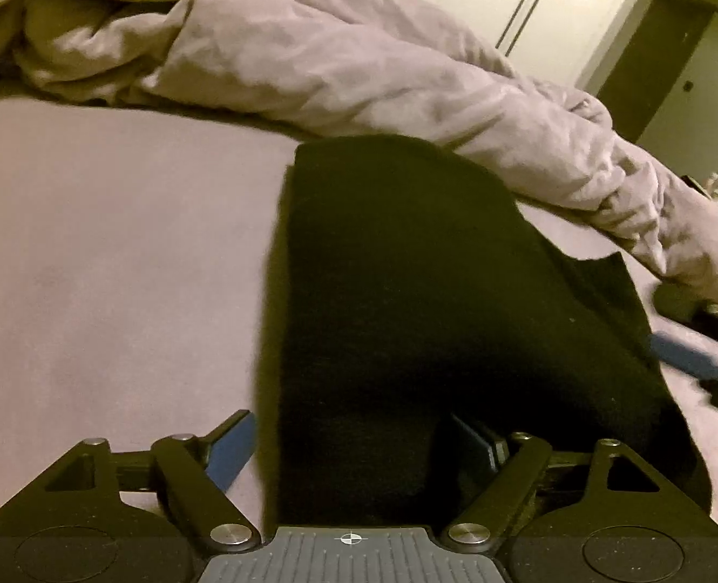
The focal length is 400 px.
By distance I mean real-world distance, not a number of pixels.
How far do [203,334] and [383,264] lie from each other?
10.2 cm

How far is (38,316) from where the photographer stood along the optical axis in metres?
0.169

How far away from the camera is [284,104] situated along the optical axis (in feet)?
1.275

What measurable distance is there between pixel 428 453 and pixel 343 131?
0.368 metres

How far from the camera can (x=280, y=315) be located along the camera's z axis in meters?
0.234

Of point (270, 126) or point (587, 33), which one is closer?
point (270, 126)

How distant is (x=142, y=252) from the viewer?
230mm

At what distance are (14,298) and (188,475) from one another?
19.0 centimetres

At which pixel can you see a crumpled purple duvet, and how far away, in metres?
(348,65), 0.395 metres

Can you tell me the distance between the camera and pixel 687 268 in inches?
20.87

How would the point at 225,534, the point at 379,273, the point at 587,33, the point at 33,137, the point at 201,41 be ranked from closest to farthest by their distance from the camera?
the point at 225,534
the point at 379,273
the point at 33,137
the point at 201,41
the point at 587,33

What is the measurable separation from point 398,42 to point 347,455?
1.646 feet

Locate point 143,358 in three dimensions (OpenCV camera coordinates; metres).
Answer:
(-0.108, 0.032, 0.180)

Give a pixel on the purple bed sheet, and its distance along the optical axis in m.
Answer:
[78,265], 0.203 m

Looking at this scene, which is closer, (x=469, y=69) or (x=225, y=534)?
(x=225, y=534)

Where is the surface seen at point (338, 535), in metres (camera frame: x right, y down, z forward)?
(-0.003, 0.041, 0.060)

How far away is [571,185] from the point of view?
0.505 m

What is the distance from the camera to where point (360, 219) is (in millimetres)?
218

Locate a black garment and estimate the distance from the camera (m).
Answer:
[402,297], 0.179 m

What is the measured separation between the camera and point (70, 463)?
70mm
